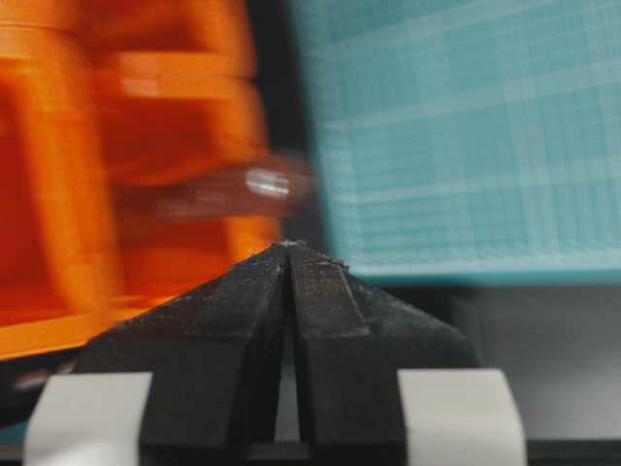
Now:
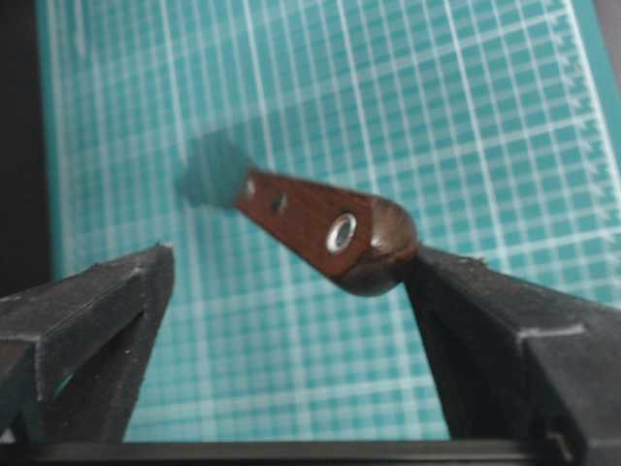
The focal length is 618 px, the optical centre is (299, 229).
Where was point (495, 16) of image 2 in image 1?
out of view
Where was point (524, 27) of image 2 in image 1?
out of view
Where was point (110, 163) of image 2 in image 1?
out of view
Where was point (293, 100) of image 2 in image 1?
out of view
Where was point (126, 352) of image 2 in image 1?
on the gripper
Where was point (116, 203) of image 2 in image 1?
out of view
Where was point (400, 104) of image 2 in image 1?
out of view
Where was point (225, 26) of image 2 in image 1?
out of view
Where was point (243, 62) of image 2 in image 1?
out of view
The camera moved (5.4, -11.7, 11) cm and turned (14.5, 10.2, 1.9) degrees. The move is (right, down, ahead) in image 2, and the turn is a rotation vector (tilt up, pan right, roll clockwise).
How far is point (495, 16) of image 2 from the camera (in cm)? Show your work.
In image 1: out of view, so can't triangulate
Depth by eye: about 28.6 cm
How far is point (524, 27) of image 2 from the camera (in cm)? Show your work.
In image 1: out of view, so can't triangulate
Depth by eye: about 28.0 cm
